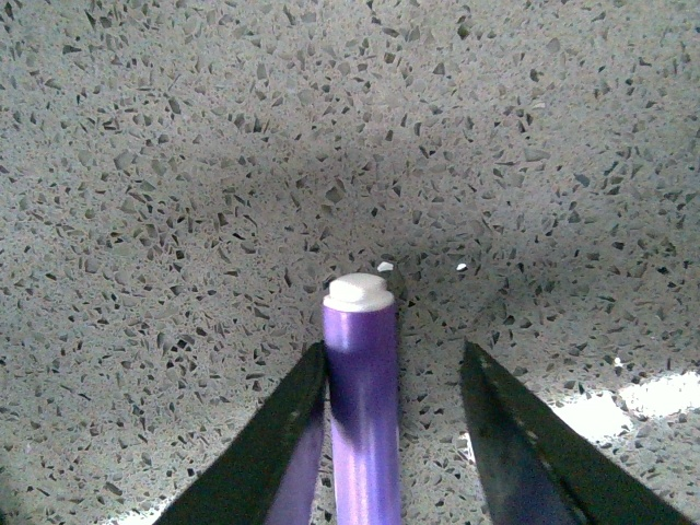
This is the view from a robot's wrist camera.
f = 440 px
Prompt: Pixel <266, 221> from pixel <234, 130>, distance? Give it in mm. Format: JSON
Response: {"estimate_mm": 21}

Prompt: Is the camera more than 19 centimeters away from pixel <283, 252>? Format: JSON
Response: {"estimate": false}

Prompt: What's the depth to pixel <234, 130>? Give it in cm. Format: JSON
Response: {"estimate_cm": 9.6}

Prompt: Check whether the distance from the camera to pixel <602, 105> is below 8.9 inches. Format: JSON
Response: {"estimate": true}

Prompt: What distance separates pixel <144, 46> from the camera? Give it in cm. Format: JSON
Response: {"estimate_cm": 9.4}

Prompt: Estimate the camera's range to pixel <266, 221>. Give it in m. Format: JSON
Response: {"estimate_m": 0.099}

